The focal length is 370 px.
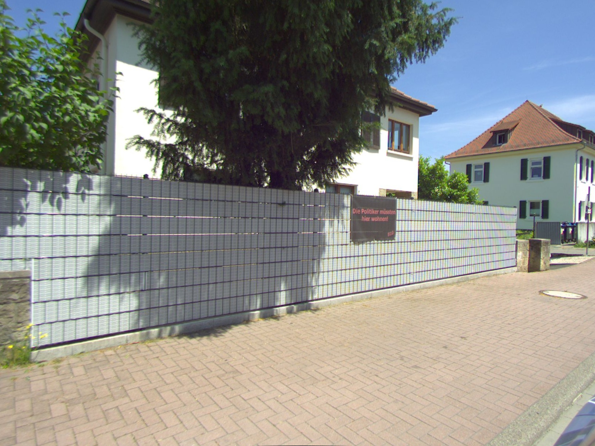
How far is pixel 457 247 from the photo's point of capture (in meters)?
8.31

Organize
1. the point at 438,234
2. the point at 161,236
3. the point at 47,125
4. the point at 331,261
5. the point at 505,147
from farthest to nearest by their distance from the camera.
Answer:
the point at 505,147 > the point at 438,234 > the point at 331,261 > the point at 161,236 > the point at 47,125

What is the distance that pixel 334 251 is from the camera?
19.4 feet

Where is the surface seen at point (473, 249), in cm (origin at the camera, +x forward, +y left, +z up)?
(877, -420, -61)

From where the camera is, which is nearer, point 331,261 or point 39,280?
point 39,280

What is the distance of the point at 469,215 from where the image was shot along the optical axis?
8569 millimetres

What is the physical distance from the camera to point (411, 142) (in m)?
15.7

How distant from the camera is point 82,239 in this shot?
3.74 m

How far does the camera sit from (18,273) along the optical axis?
3406 mm

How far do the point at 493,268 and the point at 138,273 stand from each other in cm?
877

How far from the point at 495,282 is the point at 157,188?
24.1ft

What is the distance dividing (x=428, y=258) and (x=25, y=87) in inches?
273

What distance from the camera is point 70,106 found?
11.5 ft

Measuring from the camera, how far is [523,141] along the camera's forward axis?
32825mm

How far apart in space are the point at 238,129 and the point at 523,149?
114 ft

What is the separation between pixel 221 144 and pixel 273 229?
139 cm

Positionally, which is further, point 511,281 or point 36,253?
point 511,281

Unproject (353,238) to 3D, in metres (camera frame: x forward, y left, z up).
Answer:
(6.18, -0.93, -0.24)

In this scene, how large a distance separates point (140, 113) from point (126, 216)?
3.50 ft

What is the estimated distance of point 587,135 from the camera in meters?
34.1

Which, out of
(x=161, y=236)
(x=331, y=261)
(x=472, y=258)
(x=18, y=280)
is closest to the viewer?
(x=18, y=280)

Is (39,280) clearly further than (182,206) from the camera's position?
No

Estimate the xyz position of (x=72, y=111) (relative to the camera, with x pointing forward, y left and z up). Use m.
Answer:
(3.53, 2.14, 1.02)
